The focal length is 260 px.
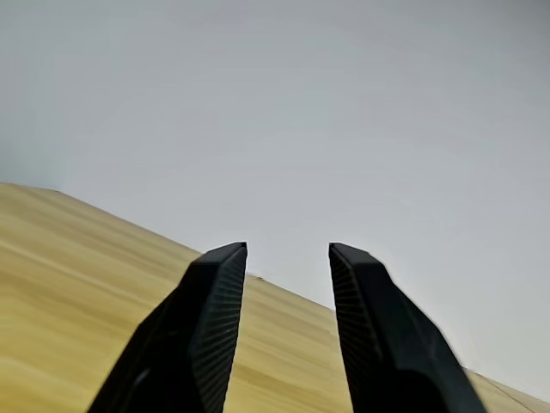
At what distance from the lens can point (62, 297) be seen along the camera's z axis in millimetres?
322

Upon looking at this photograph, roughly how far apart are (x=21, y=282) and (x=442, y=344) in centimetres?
42.9

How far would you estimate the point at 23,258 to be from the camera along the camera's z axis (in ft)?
1.166

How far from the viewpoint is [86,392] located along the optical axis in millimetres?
220

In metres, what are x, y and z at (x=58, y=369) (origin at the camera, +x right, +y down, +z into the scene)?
(-0.194, 0.129, 0.227)

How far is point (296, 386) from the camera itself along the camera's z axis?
378 mm

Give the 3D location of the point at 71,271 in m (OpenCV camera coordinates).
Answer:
(-0.308, 0.072, 0.386)

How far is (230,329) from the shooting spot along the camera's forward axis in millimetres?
77

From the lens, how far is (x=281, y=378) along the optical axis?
0.381 m

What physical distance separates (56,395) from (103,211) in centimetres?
66.2

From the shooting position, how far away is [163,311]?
6.0cm

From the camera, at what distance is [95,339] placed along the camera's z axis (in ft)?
0.930

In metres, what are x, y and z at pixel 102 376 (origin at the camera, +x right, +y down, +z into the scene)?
(-0.166, 0.144, 0.244)

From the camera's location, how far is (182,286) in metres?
0.065

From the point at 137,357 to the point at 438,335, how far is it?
63 mm

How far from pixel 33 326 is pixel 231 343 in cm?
30.2
